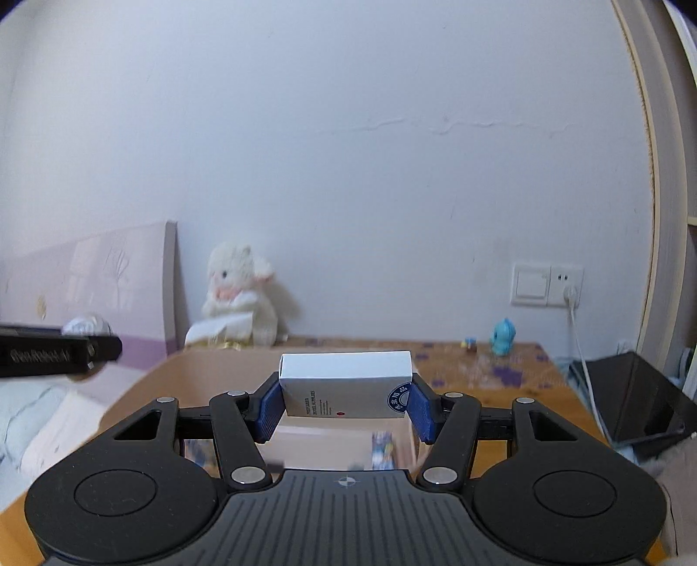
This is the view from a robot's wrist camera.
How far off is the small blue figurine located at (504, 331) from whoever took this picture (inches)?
22.9 inches from the camera.
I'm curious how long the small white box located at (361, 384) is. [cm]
Somewhere around 5.1 centimetres.
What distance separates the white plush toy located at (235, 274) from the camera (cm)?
Close to 61.5 centimetres.
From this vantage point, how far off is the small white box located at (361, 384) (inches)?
The depth is 4.9 inches.
